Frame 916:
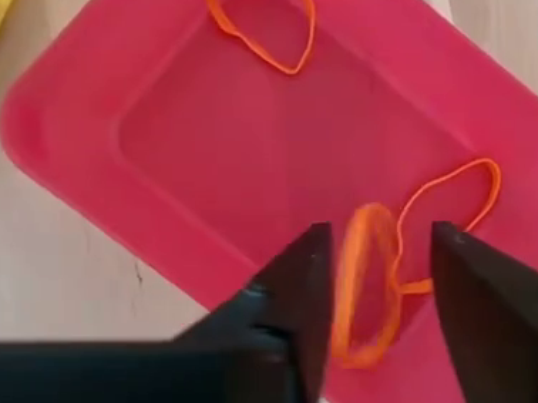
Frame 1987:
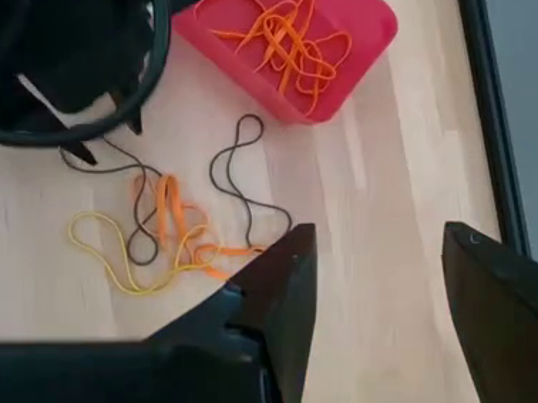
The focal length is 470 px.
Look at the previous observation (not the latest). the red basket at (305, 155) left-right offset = Left: 2 cm
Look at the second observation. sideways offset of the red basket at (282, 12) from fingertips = Left: 6 cm
